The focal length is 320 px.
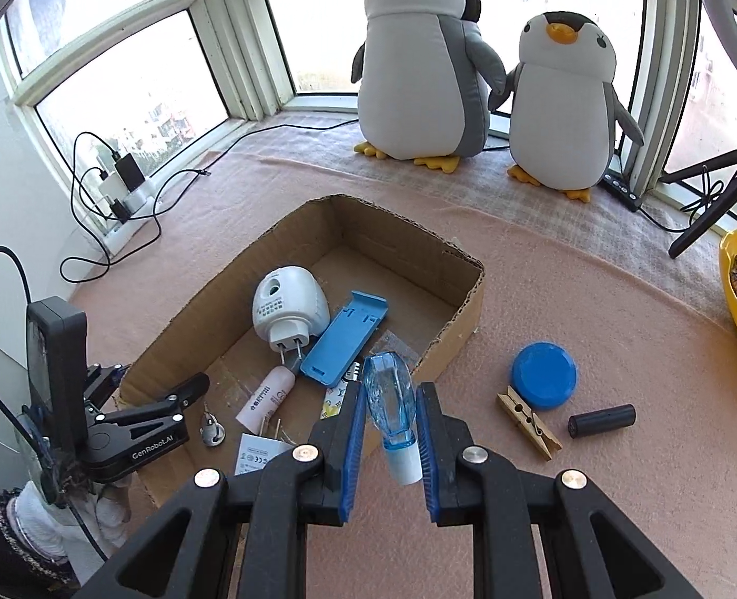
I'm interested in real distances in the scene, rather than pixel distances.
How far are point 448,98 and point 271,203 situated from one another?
252mm

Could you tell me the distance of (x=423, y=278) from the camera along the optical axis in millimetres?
259

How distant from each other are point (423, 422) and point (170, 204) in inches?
22.52

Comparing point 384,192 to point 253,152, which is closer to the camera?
point 384,192

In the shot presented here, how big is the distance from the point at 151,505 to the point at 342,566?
18.0cm

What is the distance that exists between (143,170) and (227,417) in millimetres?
565

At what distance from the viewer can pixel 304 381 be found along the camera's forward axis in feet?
0.78

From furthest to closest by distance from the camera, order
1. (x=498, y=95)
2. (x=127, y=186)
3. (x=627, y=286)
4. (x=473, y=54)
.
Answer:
(x=127, y=186) → (x=498, y=95) → (x=473, y=54) → (x=627, y=286)

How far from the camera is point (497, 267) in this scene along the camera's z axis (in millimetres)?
271

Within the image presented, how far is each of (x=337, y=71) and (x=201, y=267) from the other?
1.466ft

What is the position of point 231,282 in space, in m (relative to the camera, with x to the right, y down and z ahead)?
(-0.114, -0.014, 0.254)

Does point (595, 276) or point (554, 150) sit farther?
point (554, 150)

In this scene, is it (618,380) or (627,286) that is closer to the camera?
(618,380)

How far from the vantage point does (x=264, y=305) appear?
22.2 centimetres

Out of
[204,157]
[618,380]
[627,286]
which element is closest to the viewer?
[618,380]

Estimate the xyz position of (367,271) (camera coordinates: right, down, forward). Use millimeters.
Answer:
(-1, -25, 289)

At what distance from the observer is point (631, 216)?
27.8cm

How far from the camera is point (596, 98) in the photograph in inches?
8.26

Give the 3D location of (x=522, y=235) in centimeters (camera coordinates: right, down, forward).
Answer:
(14.9, -6.3, 28.6)

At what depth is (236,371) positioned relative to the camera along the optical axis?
10.14 inches

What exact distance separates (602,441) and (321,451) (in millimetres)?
205

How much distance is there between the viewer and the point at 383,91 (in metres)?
0.33

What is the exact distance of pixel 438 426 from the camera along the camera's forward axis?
0.297 feet
